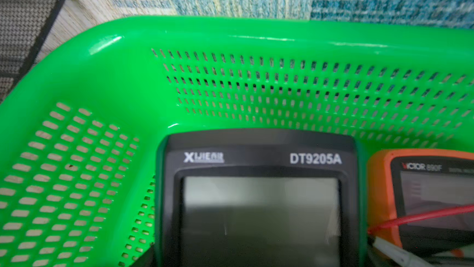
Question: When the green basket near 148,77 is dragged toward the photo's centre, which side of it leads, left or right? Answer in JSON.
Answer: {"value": "right"}

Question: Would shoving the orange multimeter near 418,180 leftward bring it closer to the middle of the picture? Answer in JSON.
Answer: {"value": "yes"}

